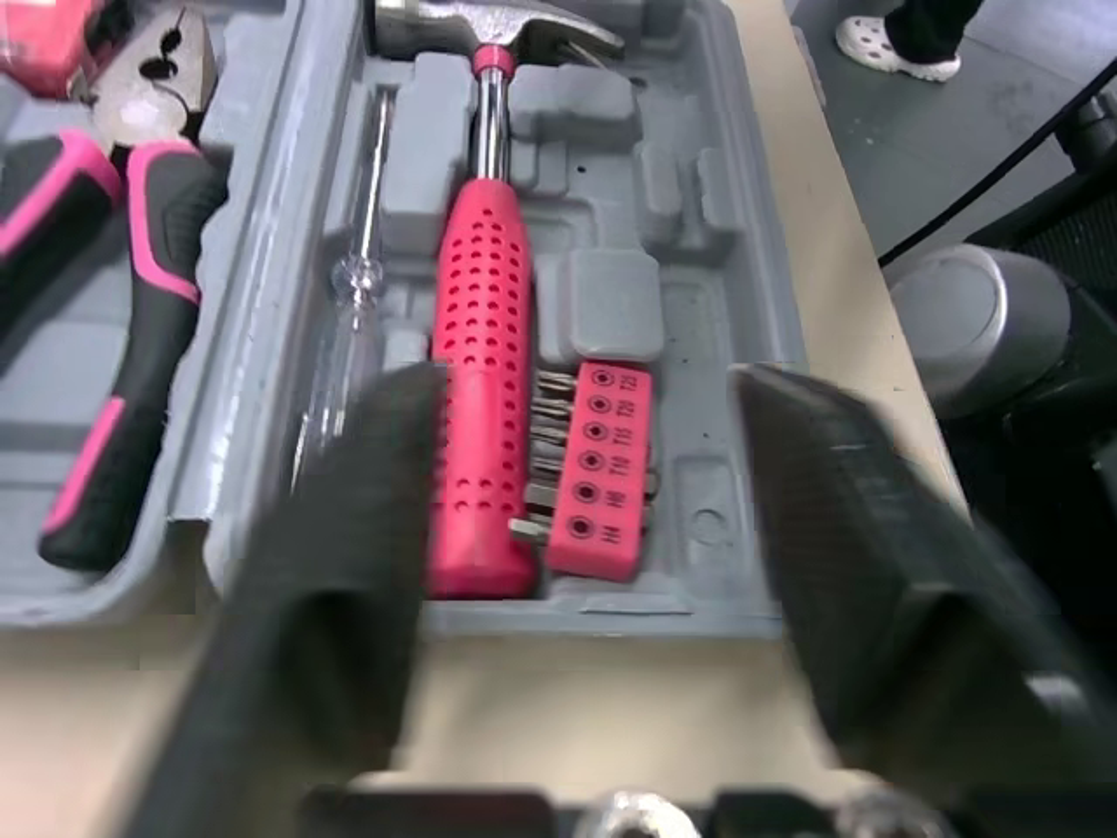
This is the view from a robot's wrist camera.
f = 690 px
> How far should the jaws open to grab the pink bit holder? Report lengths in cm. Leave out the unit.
1.8
